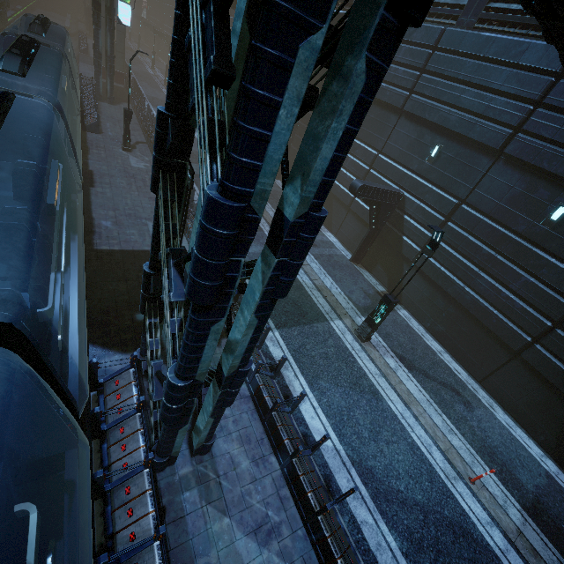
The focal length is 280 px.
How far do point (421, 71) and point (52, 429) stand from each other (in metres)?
19.8

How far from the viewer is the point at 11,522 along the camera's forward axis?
13.5 ft

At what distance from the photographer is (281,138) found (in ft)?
7.75

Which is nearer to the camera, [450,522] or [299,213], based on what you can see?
[299,213]

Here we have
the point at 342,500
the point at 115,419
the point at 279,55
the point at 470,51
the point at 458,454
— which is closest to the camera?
the point at 279,55

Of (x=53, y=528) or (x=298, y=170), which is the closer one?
(x=298, y=170)

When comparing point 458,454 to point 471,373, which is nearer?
point 458,454

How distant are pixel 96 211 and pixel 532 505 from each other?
19880 mm

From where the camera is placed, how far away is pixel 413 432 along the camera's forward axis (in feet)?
31.8

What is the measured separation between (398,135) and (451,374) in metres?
12.9

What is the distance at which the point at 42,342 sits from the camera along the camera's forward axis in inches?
229

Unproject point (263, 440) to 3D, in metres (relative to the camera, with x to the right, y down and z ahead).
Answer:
(-0.52, 4.32, 7.70)

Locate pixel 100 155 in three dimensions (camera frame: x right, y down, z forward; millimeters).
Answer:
(-10940, -7602, 16953)

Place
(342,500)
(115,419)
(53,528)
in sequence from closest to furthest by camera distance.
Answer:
(53,528), (115,419), (342,500)

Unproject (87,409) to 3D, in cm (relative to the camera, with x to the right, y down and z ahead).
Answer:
(-480, 315, 697)

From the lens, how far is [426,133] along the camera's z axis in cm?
1458

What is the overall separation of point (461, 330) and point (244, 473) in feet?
39.0

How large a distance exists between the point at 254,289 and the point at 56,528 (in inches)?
185

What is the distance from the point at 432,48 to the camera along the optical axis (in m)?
14.1

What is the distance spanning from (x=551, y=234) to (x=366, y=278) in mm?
8283

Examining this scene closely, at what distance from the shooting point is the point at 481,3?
12562mm

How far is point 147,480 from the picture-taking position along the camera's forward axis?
5.59 meters

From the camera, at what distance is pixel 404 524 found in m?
7.34
